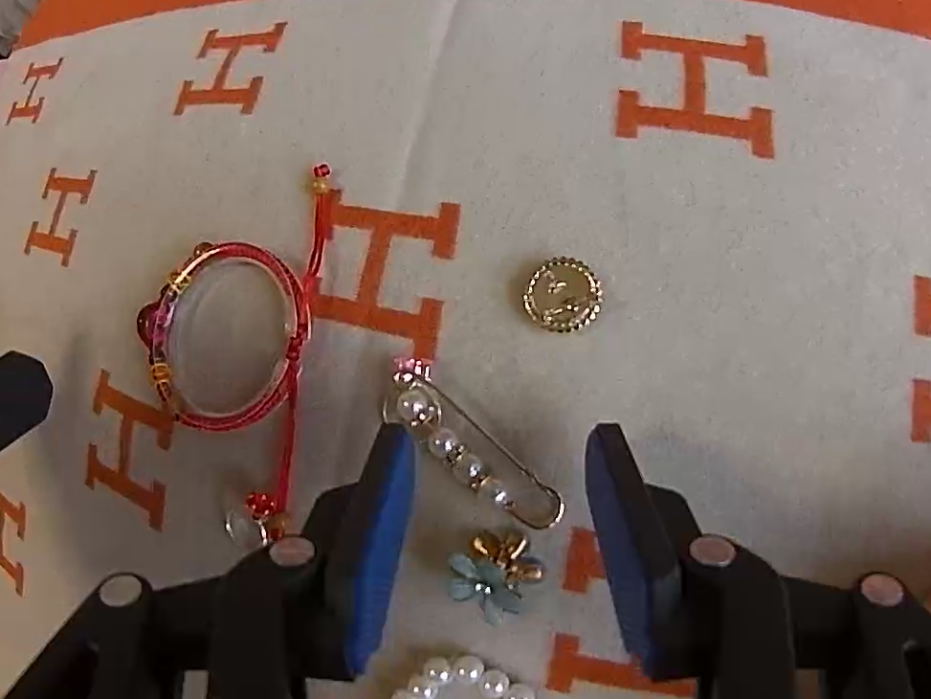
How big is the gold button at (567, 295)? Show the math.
True size ≈ 2.0 cm
Edge pixels: (523, 295), (602, 295)
Size in pixels = 602 - 523 = 79 px
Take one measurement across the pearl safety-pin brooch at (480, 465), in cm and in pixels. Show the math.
True size ≈ 5.6 cm
Edge pixels: (392, 376), (544, 529)
Size in pixels = √((544 - 392)² + (529 - 376)²) = 216 px
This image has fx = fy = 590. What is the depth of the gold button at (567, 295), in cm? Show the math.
Distance = focal length · true size / size in pixels = 590 · 2.0 / 79 = 14.9 cm
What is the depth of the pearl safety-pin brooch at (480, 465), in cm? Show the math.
Distance = focal length · true size / size in pixels = 590 · 5.6 / 216 = 15.3 cm
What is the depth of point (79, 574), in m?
0.160
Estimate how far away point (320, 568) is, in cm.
7.7
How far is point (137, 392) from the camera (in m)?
0.173
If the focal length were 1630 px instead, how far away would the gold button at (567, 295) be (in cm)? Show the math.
Distance = focal length · true size / size in pixels = 1630 · 2.0 / 79 = 41.3 cm
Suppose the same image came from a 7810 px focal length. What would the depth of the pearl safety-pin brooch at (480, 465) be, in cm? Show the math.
Distance = focal length · true size / size in pixels = 7810 · 5.6 / 216 = 202.5 cm
